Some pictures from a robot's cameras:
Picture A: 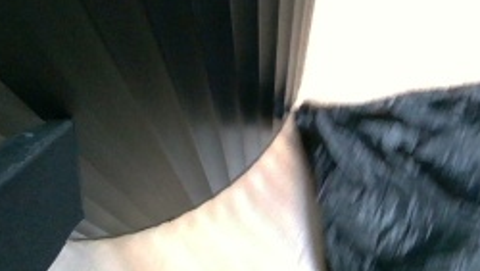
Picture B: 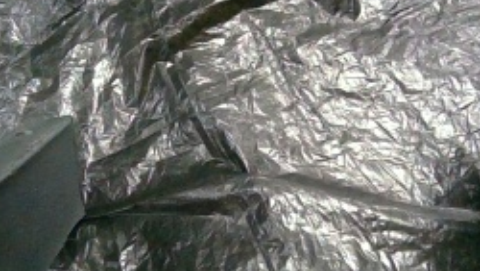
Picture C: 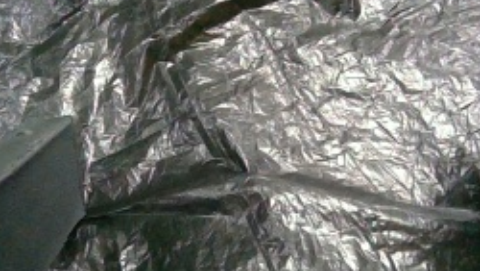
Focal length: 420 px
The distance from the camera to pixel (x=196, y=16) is 13 cm.
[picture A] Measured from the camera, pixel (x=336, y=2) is 22 cm away.
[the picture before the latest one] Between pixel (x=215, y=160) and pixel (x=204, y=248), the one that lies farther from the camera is pixel (x=215, y=160).
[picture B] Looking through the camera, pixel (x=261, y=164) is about 12 cm away.
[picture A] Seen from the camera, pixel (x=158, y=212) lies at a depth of 16 cm.
